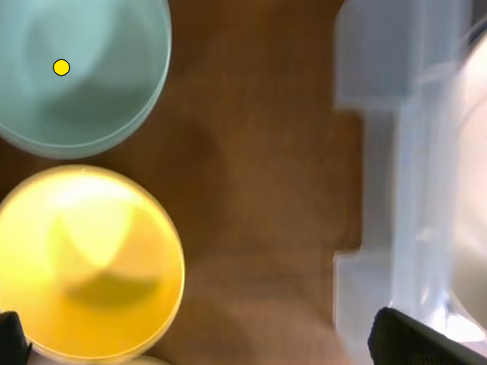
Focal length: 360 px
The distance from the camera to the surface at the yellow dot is 23.8 centimetres.
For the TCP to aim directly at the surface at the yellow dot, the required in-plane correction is 9.2 centimetres left and 4.7 centimetres up.
